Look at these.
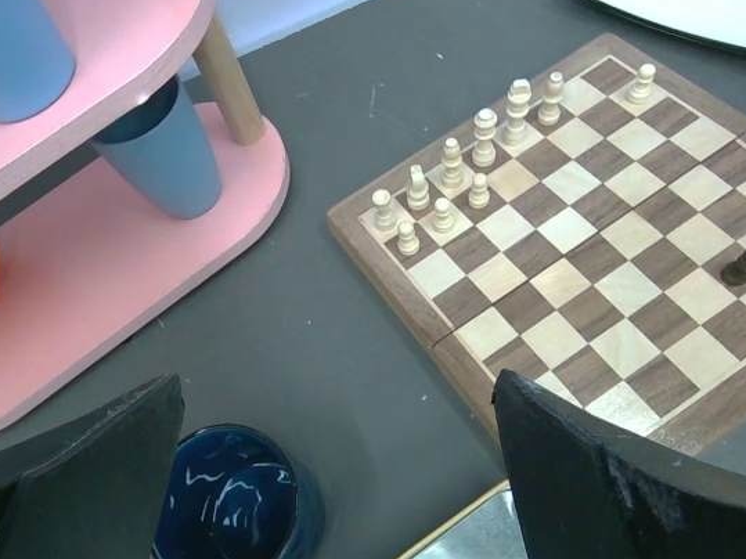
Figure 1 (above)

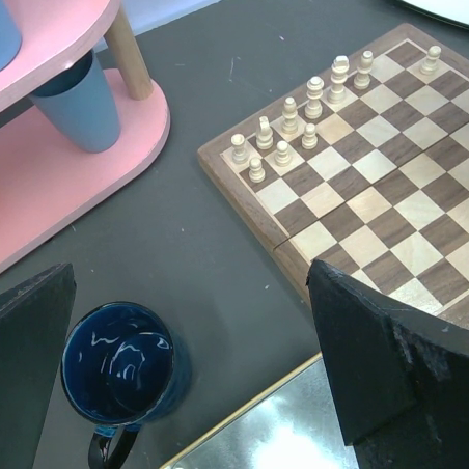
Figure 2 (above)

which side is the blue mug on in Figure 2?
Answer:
Left
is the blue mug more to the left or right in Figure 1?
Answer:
Left
